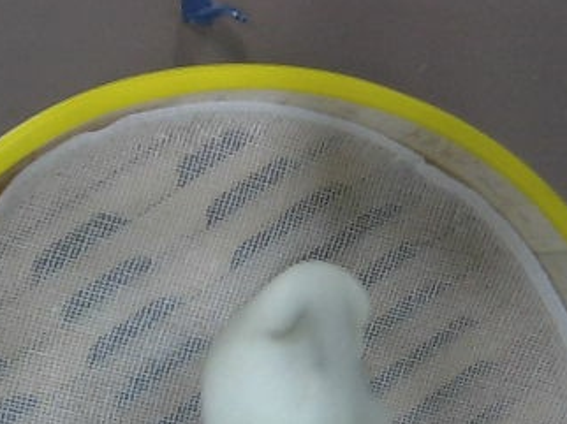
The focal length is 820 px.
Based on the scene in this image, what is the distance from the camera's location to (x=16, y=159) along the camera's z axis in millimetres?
192

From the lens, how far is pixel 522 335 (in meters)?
0.254

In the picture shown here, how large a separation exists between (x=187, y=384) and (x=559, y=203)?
0.114 meters

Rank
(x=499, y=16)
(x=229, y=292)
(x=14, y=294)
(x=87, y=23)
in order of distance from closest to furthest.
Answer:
(x=14, y=294), (x=229, y=292), (x=87, y=23), (x=499, y=16)

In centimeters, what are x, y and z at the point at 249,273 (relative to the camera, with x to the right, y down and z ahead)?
(-1.0, 1.8, 23.5)

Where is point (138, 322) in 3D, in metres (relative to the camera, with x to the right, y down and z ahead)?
(-0.040, 0.031, 0.223)

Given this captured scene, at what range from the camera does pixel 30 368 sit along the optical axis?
21.2cm

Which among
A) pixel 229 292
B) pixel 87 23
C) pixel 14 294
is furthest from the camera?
pixel 87 23

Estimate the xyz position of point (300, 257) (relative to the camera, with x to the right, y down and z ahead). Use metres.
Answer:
(0.005, 0.013, 0.240)

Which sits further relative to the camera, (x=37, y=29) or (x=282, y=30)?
(x=282, y=30)

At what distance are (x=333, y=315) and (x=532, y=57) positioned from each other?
0.125m

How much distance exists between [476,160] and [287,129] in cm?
5.2

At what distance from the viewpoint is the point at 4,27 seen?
0.249 m

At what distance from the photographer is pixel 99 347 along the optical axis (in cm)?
21.9

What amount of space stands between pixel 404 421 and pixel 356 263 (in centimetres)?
5.0

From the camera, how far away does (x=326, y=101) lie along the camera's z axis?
223 mm

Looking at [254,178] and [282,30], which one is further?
[282,30]

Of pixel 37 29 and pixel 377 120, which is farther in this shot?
pixel 37 29

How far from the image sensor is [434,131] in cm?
22.6

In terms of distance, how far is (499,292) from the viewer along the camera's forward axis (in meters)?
0.253

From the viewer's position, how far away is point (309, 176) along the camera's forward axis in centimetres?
24.1

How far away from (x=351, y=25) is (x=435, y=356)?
4.40 inches

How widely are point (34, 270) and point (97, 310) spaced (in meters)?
0.021
